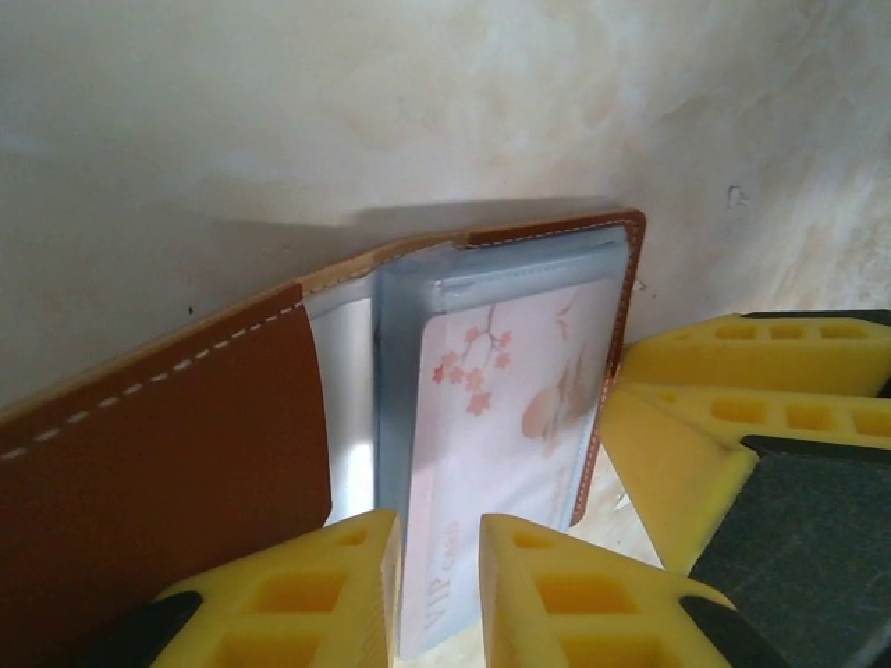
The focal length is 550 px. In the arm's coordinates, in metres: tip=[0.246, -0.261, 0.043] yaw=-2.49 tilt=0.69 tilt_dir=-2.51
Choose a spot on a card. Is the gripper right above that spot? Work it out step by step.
Card: at (515, 397)
Spot straight below the gripper: (395, 495)
Error right in the image: about 0.031 m
Error up in the image: about 0.009 m
Image right, in the arm's axes = (cos(yaw), sin(yaw)) = (cos(-2.49), sin(-2.49)) = (-0.795, -0.606)
Image up, in the arm's axes = (-sin(yaw), cos(yaw)) = (0.606, -0.795)
Move = error right * image right + error up * image up = 0.031 * (-0.795, -0.606) + 0.009 * (0.606, -0.795) = (-0.019, -0.026) m
Goal = tip + move = (0.246, -0.261) + (-0.019, -0.026) = (0.227, -0.287) m
Distance to move = sqrt((-0.019)^2 + (-0.026)^2) = 0.032 m
Lined up (within 0.02 m)? 0.032 >= 0.02, so no
